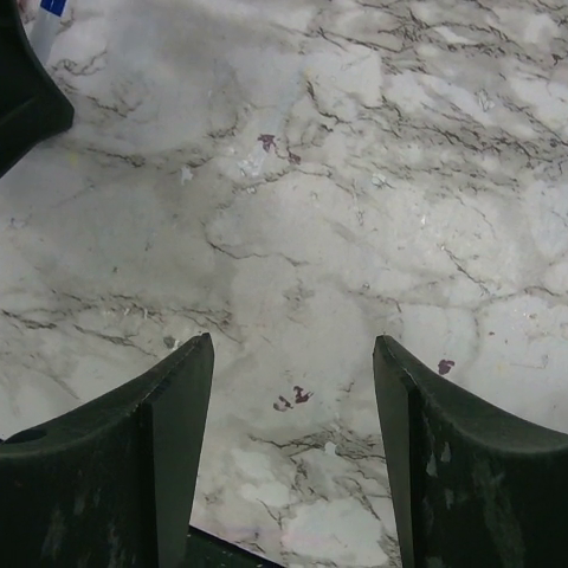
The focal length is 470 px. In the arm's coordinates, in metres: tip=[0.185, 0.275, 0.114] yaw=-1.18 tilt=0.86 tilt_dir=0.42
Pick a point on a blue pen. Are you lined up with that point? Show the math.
Blue pen: pixel (39, 36)
Going straight down, the gripper lands at: (305, 322)
Gap right in the image ≈ -0.138 m
Gap up in the image ≈ 0.153 m
Image right, in the arm's axes = (cos(yaw), sin(yaw)) = (cos(-1.18), sin(-1.18)) = (0.381, -0.925)
Image up, in the arm's axes = (-sin(yaw), cos(yaw)) = (0.925, 0.381)
Move = gap right · image right + gap up · image up = -0.138 · (0.381, -0.925) + 0.153 · (0.925, 0.381) = (0.089, 0.186) m
New position = tip + move = (0.185, 0.275) + (0.089, 0.186) = (0.274, 0.461) m
Length of the move = √(0.089² + 0.186²) = 0.206 m
Lined up (within 0.02 m)? 0.206 ≥ 0.02, so no
